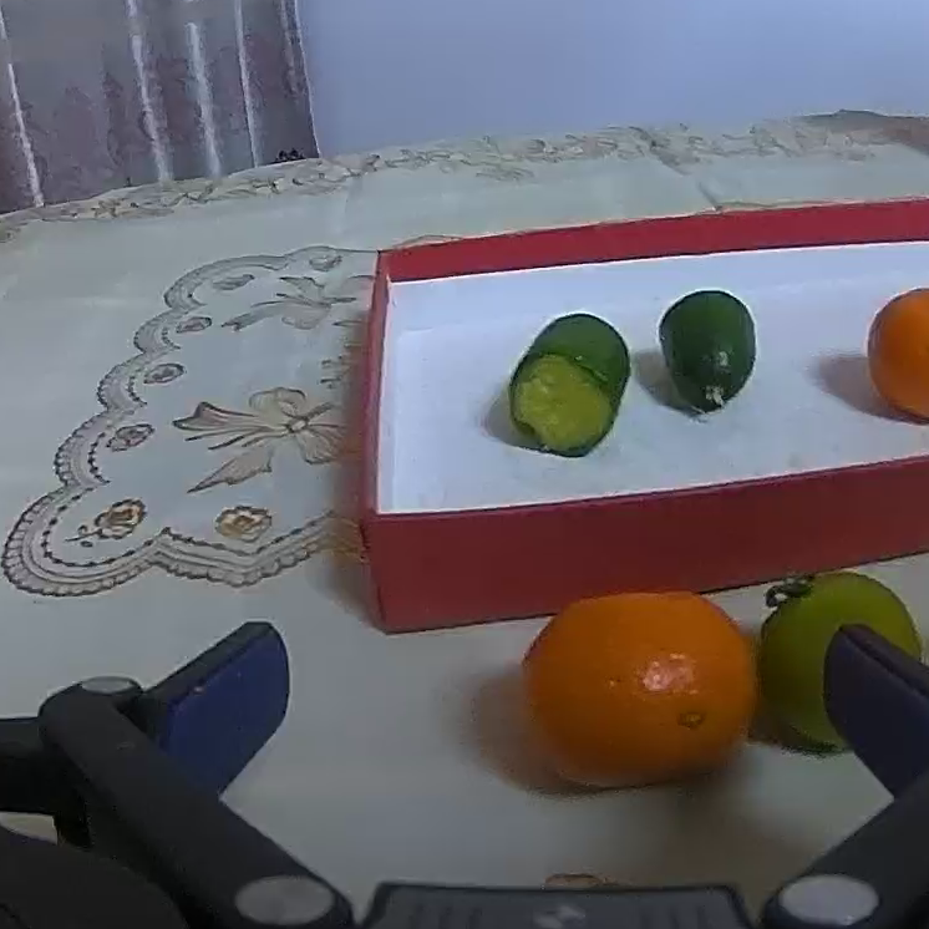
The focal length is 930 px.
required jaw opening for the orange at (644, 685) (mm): 41
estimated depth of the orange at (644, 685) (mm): 154
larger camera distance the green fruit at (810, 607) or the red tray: red tray
